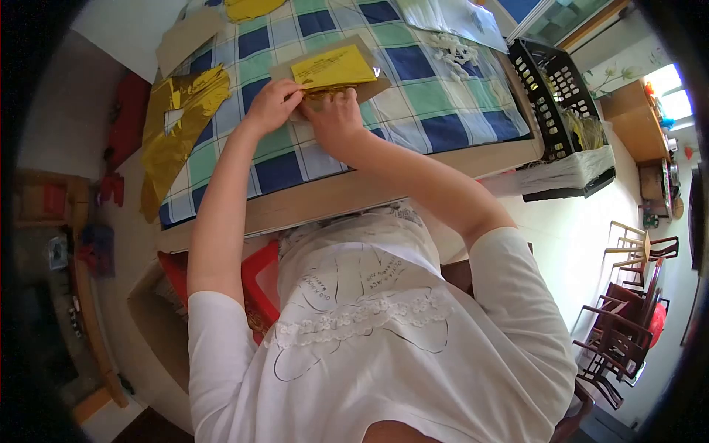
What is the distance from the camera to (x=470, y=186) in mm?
247

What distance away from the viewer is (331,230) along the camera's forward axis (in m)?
0.463

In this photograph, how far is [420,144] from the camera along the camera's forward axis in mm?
354

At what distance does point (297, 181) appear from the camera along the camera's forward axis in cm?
35.0

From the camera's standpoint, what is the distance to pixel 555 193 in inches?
17.74

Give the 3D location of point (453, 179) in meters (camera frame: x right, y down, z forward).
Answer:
(0.110, -0.048, 0.250)

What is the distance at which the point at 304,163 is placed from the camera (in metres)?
0.346

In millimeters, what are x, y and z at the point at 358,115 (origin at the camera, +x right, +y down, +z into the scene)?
(-3, -145, 292)

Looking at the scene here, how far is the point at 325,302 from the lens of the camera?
272 mm

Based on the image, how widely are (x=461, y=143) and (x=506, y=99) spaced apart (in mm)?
209

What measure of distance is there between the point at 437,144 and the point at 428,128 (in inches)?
1.26

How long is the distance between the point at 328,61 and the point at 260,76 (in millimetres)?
134

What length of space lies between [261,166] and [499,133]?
0.447 meters

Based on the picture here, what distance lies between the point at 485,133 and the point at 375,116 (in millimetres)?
207

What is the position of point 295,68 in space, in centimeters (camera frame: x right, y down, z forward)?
(-12.2, -28.5, 34.7)

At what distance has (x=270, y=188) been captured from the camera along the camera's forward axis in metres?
0.349

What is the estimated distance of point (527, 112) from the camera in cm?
37.9

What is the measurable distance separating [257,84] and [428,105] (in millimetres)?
325
